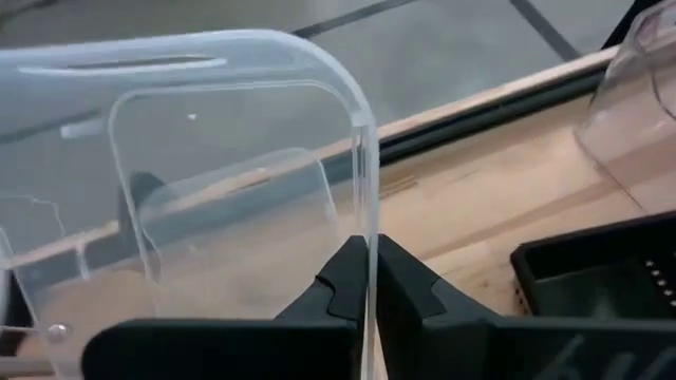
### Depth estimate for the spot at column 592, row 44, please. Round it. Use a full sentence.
From the viewpoint of this photo, the spot at column 592, row 44 is 142 centimeters away.

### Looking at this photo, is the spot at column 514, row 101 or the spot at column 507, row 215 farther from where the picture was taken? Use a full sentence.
Between the spot at column 507, row 215 and the spot at column 514, row 101, the one that lies farther from the camera is the spot at column 514, row 101.

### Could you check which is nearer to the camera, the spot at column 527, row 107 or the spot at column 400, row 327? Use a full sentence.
Comparing the spot at column 527, row 107 with the spot at column 400, row 327, the nearer to the camera is the spot at column 400, row 327.

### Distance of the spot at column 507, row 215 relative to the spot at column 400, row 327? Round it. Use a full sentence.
The vector from the spot at column 400, row 327 to the spot at column 507, row 215 has a length of 25 centimeters.

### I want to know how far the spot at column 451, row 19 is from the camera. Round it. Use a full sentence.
The camera sees the spot at column 451, row 19 at a depth of 162 centimeters.

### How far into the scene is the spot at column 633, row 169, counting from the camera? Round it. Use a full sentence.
By my estimate, the spot at column 633, row 169 is 30 centimeters from the camera.

